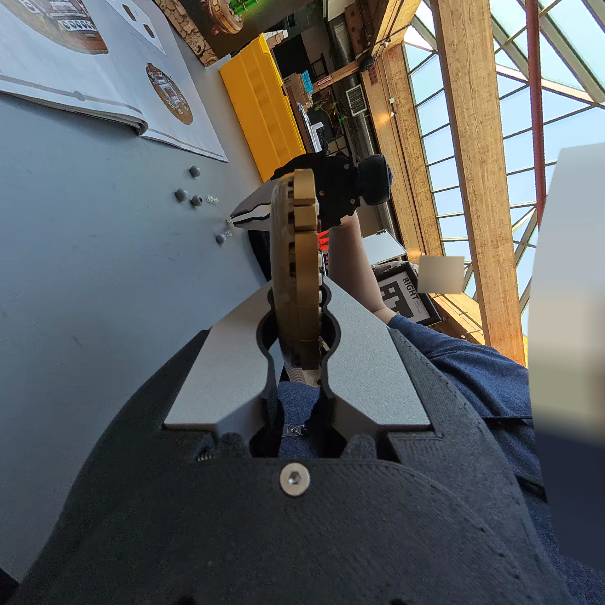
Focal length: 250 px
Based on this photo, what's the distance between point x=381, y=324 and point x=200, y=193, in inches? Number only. 9.9
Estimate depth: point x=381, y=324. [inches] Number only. 3.8
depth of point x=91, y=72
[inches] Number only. 6.0
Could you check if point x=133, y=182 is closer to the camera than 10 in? yes
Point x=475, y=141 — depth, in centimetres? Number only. 375.1
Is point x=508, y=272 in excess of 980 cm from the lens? no
